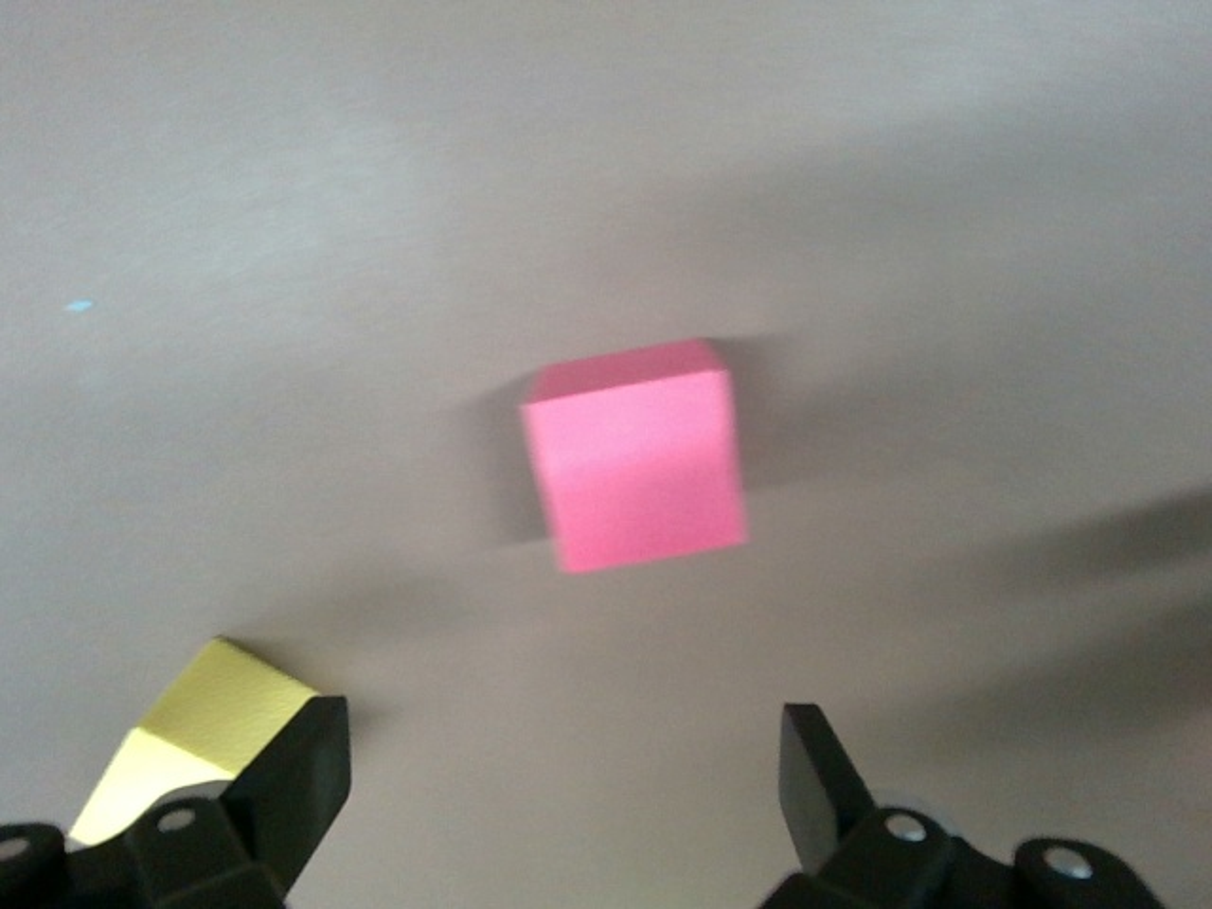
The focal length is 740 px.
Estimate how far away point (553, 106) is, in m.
0.252
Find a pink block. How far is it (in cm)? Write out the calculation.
Location: (629, 430)
Opposite edges: (537, 473), (733, 439)
Size in the image = √((733 − 537)² + (473 − 439)²) = 199 px
Real size ≈ 6.3 cm
Distance = focal length × real size ÷ size in the image = 740 × 6.3 ÷ 199 = 23.4 cm
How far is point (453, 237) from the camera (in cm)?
26.6
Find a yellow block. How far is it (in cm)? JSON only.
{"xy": [230, 701], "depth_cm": 29.9}
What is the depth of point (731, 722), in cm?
33.9
